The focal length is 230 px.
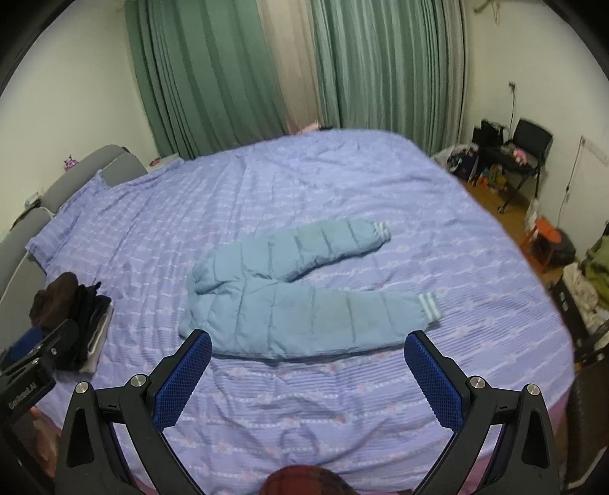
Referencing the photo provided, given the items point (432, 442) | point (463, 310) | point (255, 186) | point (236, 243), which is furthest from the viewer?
point (255, 186)

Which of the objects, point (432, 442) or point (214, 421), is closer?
point (432, 442)

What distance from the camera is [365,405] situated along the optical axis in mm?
303

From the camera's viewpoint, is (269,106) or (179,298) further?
(269,106)

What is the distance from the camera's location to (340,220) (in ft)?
1.925

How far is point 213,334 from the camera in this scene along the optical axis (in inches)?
15.24

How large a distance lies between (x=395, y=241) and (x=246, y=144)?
197.8 cm

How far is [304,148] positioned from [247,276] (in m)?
0.858

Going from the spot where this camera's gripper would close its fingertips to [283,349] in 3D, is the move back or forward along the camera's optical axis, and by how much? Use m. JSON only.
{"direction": "forward", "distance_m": 0.237}

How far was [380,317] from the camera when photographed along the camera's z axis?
0.382m

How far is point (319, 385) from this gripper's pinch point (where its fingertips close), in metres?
0.266

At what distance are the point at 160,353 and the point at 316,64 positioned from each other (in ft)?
7.116

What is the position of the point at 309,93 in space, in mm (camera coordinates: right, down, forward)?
(15, -1468, 1677)

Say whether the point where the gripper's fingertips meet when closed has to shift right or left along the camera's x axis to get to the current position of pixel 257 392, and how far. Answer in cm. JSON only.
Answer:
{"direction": "left", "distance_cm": 8.3}

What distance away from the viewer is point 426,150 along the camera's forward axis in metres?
2.049

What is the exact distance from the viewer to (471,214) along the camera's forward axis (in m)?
0.627

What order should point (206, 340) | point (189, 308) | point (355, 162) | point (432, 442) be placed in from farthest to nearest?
1. point (355, 162)
2. point (189, 308)
3. point (432, 442)
4. point (206, 340)

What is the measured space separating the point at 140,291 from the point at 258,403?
46.3 cm

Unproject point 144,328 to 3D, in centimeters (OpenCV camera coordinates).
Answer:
(-39.1, 16.0, 45.2)

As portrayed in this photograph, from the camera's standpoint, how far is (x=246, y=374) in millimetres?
360

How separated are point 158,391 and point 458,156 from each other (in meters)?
2.469

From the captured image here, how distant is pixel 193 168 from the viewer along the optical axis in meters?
1.181

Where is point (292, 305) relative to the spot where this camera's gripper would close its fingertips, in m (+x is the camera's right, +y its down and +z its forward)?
(-0.028, 0.042, 0.291)

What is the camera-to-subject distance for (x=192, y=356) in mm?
91

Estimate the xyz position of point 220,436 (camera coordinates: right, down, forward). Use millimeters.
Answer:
(-142, 285, 286)

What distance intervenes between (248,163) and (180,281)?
27.06 inches

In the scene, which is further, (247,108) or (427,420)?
(247,108)
